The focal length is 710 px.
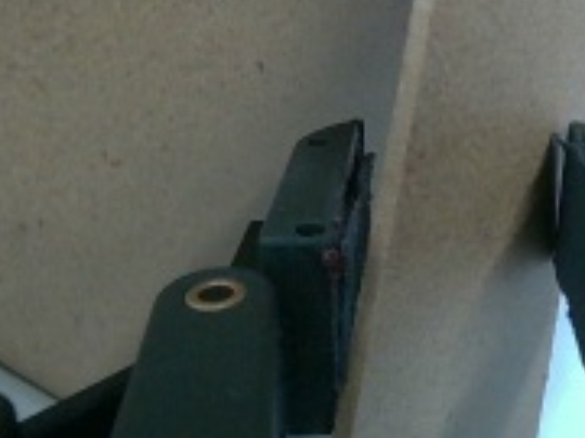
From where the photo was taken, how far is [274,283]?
0.077 meters

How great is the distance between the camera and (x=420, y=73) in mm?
76

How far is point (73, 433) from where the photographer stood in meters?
0.070

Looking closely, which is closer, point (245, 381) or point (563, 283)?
point (245, 381)

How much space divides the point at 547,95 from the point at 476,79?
1.7 cm

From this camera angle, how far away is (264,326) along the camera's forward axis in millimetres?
67

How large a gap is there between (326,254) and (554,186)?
4.1 cm

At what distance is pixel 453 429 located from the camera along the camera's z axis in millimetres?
90

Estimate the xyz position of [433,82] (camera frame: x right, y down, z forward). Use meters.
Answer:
(0.016, -0.015, 0.077)

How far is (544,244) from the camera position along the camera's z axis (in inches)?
3.81

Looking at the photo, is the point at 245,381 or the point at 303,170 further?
the point at 303,170

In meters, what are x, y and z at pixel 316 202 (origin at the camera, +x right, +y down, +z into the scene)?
(0.003, -0.002, 0.083)

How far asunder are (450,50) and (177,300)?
0.040 metres

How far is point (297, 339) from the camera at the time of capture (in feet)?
0.258

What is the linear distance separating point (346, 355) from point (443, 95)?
32mm

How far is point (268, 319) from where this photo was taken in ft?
0.224

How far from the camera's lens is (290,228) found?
0.078 m

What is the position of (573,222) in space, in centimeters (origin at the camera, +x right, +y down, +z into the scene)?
(3.7, 0.1, 8.8)
